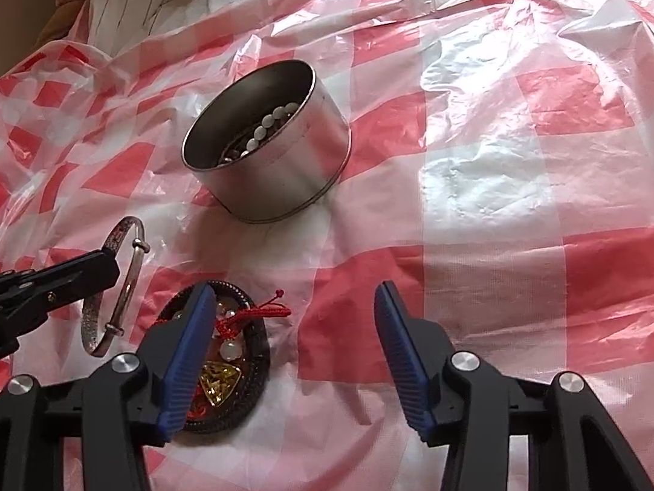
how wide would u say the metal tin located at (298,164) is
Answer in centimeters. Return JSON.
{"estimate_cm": 8.8}
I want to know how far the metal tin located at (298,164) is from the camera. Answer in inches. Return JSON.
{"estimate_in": 7.9}
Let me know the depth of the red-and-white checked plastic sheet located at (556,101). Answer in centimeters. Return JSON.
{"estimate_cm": 15.3}
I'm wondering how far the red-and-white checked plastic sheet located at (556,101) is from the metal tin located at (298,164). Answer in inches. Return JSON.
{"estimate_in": 5.7}
